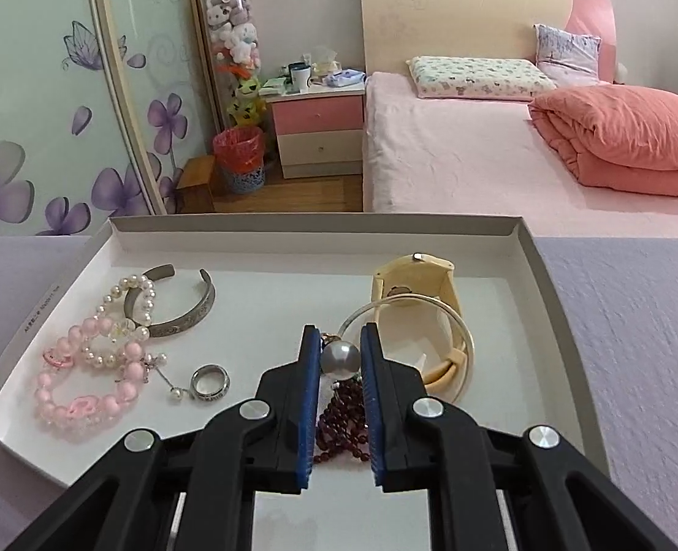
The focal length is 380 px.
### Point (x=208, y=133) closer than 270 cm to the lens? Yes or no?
Yes

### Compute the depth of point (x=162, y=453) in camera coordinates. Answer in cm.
About 7 cm

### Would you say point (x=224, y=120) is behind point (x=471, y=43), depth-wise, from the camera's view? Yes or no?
Yes

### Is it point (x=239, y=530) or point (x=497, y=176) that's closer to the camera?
Point (x=239, y=530)

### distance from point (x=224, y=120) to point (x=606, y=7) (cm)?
About 240 cm

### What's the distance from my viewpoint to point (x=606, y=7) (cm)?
About 133 cm

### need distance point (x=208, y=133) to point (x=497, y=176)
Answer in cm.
About 162 cm

